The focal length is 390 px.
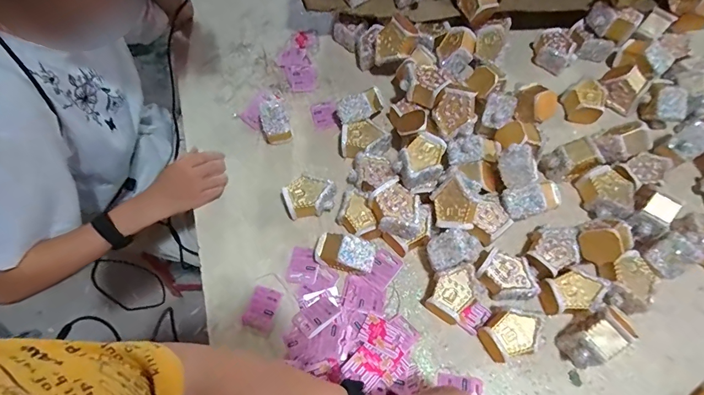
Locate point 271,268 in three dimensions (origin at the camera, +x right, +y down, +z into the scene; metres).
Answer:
(-0.126, 0.112, 0.608)

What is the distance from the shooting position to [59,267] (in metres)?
0.586

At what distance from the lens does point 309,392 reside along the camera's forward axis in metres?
0.338

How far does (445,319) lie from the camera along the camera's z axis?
54.6cm

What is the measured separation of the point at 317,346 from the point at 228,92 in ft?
1.696

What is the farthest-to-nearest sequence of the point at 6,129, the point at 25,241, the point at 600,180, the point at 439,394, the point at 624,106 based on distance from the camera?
the point at 624,106 → the point at 600,180 → the point at 25,241 → the point at 6,129 → the point at 439,394

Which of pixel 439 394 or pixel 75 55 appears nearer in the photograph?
pixel 439 394

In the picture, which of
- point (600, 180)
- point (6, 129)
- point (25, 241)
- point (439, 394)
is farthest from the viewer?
point (600, 180)

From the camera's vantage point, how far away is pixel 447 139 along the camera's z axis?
0.632 m

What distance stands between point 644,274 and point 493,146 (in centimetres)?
28.0

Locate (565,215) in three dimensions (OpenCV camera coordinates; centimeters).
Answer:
(34.9, 3.0, 63.3)

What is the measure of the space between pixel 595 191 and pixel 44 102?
809 mm

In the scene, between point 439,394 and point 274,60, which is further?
point 274,60

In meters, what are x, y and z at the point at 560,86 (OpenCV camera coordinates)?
(0.428, -0.228, 0.795)

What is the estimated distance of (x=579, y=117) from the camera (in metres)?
0.708

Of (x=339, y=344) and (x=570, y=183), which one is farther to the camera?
(x=570, y=183)

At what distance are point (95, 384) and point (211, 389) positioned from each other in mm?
102

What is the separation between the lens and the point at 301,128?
28.45 inches

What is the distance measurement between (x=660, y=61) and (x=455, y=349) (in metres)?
0.642

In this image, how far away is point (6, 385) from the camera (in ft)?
0.629

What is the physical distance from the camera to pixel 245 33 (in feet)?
2.690

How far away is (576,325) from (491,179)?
0.795 feet

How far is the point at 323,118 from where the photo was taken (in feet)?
2.387
